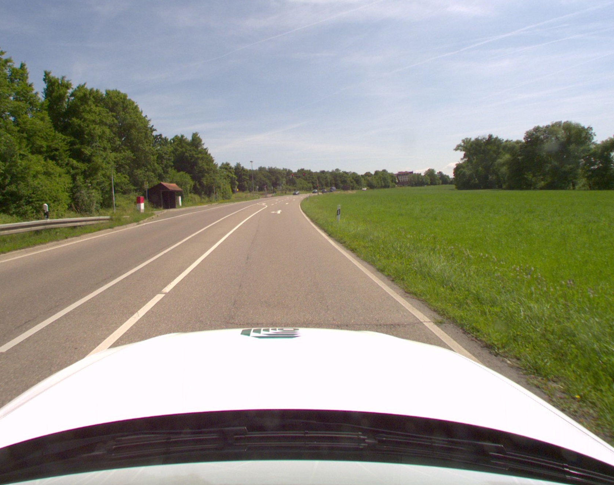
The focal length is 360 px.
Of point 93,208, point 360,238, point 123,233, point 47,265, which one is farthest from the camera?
point 93,208

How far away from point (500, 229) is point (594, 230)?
2.23 m

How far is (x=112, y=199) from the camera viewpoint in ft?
98.9

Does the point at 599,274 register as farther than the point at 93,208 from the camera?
No

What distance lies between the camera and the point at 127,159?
35.0 metres

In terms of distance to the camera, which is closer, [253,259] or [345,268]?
[345,268]

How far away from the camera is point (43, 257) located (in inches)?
331

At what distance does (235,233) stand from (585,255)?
9.89 m

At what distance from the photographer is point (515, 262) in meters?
6.49

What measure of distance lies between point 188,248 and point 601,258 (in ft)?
29.4

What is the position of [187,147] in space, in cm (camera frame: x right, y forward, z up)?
(-2089, 5844, 1622)

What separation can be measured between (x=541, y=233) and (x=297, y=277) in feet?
27.4

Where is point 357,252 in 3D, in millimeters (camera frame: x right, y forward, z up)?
(1146, 8980, -216)

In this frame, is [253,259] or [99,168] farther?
[99,168]

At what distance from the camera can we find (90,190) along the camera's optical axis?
82.8 feet

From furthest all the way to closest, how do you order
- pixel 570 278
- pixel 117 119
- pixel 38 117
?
pixel 117 119 > pixel 38 117 > pixel 570 278

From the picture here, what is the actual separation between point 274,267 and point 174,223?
485 inches

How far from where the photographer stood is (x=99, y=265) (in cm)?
743

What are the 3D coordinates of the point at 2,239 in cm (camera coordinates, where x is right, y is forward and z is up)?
(-876, 936, 3)

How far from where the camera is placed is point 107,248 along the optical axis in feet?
32.4

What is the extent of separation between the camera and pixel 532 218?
16.4 metres

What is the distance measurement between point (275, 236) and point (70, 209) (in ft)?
64.5

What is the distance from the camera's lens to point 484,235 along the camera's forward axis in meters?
11.1
